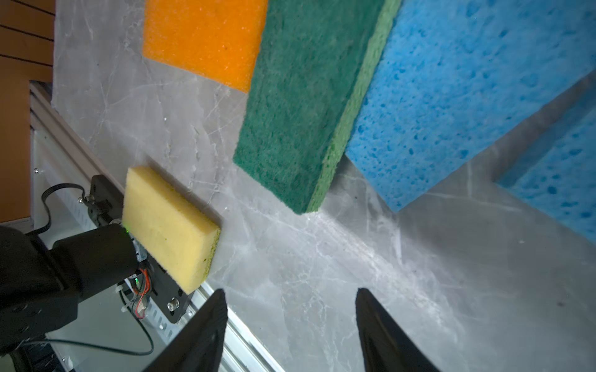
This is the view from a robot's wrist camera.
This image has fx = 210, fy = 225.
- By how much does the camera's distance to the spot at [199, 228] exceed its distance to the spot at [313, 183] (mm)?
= 68
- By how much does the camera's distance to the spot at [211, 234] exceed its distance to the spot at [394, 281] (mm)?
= 50
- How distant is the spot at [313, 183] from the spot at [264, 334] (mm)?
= 157
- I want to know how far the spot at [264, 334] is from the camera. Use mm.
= 192
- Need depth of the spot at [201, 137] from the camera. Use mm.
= 189
